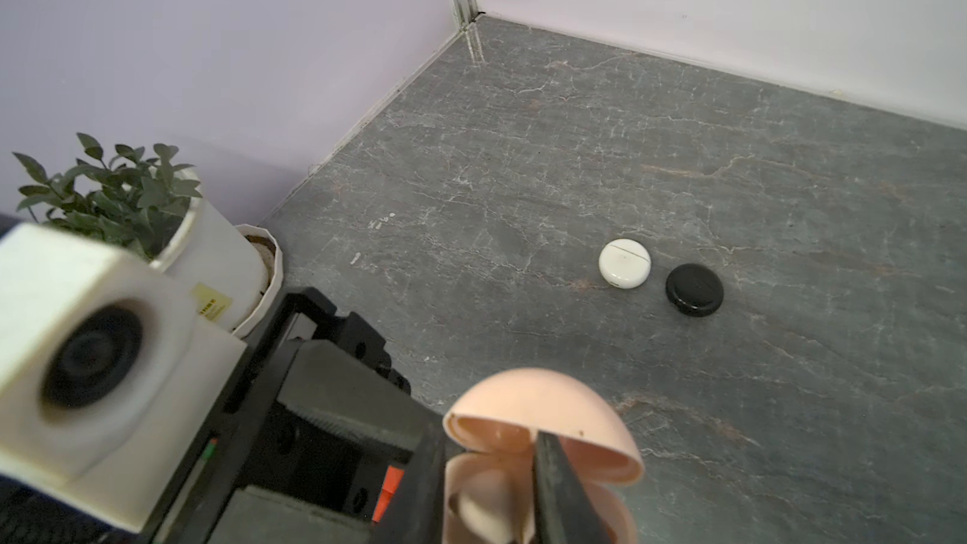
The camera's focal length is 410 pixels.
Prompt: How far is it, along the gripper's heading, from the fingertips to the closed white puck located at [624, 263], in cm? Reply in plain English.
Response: In the pointing direction, the distance still to close between the jaws and the closed white puck located at [624, 263] is 28.3 centimeters.

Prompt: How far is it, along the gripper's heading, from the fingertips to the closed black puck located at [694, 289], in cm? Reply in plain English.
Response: In the pointing direction, the distance still to close between the jaws and the closed black puck located at [694, 289] is 24.8 centimeters.

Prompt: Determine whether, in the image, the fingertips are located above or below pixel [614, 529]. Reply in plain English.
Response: In the image, the fingertips are above pixel [614, 529].

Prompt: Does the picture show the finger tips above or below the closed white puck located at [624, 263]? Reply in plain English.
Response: In the picture, the finger tips are below the closed white puck located at [624, 263].

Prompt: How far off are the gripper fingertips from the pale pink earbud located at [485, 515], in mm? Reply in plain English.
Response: The straight-line distance between the gripper tips and the pale pink earbud located at [485, 515] is 11 millimeters.

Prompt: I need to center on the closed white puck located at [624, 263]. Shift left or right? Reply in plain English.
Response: With respect to the fingers, the closed white puck located at [624, 263] is located on the right.

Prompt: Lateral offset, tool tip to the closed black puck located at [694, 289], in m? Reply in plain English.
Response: The side offset from the fingertips to the closed black puck located at [694, 289] works out to 0.196 meters to the right.

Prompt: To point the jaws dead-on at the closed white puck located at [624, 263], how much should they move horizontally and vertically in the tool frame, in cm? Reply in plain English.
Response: To line the gripper up with the closed white puck located at [624, 263] in its own frame, it should move 14.0 centimeters to the right and 12.9 centimeters down.

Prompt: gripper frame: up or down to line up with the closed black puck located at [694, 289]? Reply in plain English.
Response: To aim directly at the closed black puck located at [694, 289], the end effector must shift, in its own frame, down.

